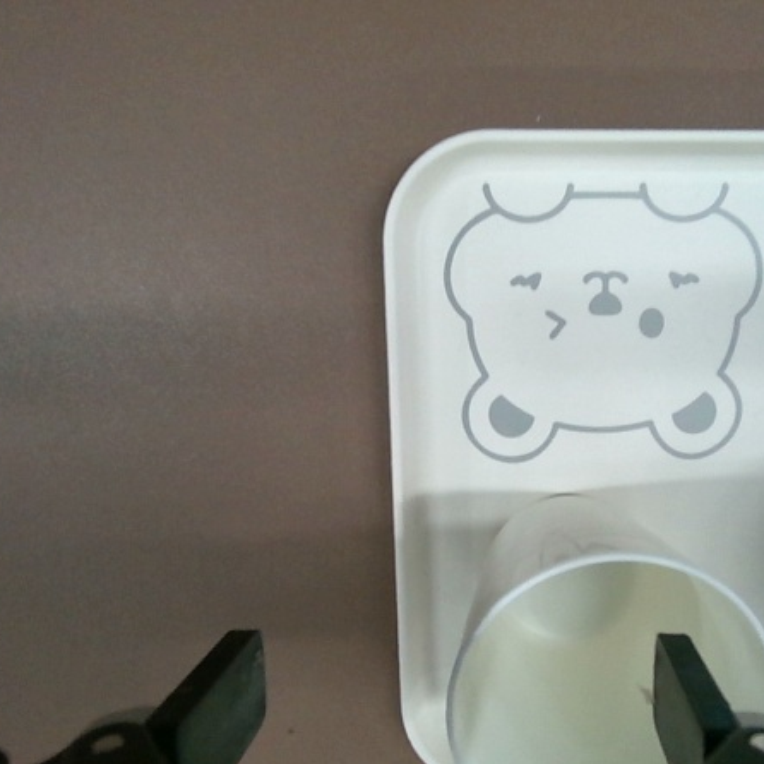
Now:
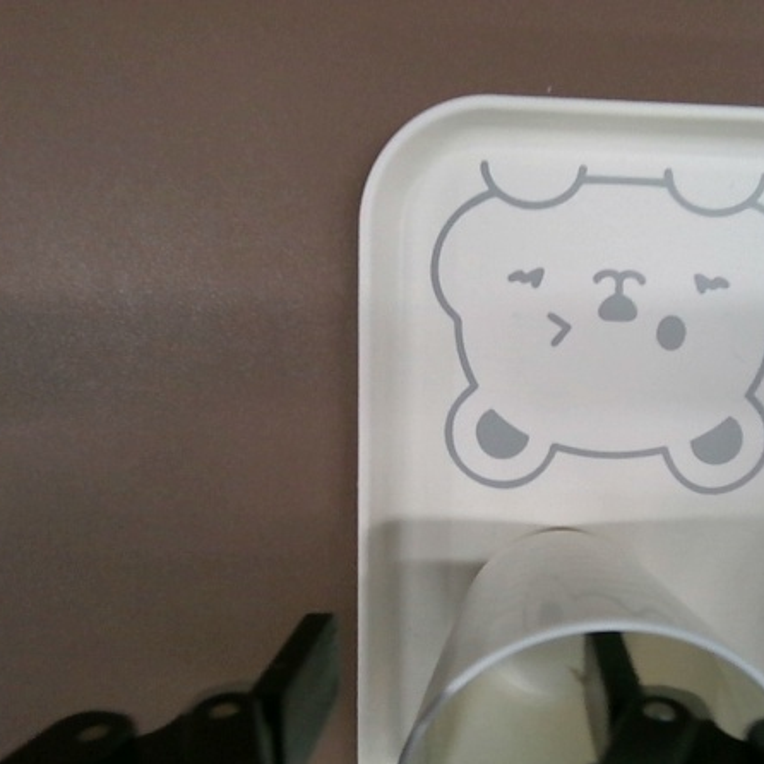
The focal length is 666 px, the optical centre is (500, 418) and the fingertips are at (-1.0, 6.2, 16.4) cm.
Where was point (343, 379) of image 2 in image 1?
[372, 375]
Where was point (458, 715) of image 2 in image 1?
[490, 655]
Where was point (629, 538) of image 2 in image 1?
[624, 500]
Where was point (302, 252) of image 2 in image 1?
[332, 268]
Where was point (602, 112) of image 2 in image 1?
[584, 139]
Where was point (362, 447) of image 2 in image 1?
[393, 433]
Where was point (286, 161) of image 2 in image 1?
[316, 190]
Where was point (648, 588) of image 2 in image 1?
[643, 539]
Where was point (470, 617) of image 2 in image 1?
[493, 571]
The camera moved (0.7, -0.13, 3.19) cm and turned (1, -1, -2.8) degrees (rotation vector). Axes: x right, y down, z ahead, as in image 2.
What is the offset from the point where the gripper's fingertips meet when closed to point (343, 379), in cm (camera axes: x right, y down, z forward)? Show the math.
In image 1: (372, 375)
Lens distortion: small
With the camera's turn undone = (372, 375) rotated by (-1, 1, 2.8) degrees = (386, 381)
Shift in x = 386 - 343 = 43 px
Pixels from centre = 386 - 500 = -114 px
Depth = (focal length * move right - pixels from centre * move ahead) / shift = (666 * 0.7 - (-114) * 3.19) / 43 = (466.2 - (-363.66)) / 43 = 829.86 / 43 = 19.3 cm
Right of the camera = (x - centre x) * depth / focal length = (343 - 500) * 19.3 / 666 = -4.5 cm
Down from the camera = (y - centre y) * depth / focal length = (379 - 418) * 19.3 / 666 = -1.1 cm
Offset = (right, down, depth) - fingertips = (-4.5, -1.1, 19.3) - (-1.0, 6.2, 16.4) = (-3.5, -7.3, 2.9) cm
Between the fingers? no
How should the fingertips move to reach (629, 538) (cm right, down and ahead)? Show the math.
In image 1: (624, 500)
Lens distortion: small
With the camera's turn undone = (624, 500) rotated by (-1, 1, 2.8) degrees = (632, 518)
Shift in y = 518 - 538 = -20 px
Pixels from centre = 518 - 418 = 100 px
Depth = (focal length * move down - pixels from centre * move ahead) / shift = (666 * (-0.13) - 100 * 3.19) / (-20) = (-86.58 - 319) / (-20) = -405.58 / (-20) = 20.3 cm
Right of the camera = (x - centre x) * depth / focal length = (629 - 500) * 20.3 / 666 = 3.9 cm
Down from the camera = (y - centre y) * depth / focal length = (538 - 418) * 20.3 / 666 = 3.7 cm
Offset = (right, down, depth) - fingertips = (3.9, 3.7, 20.3) - (-1.0, 6.2, 16.4) = (4.9, -2.5, 3.9) cm
Between the fingers? no
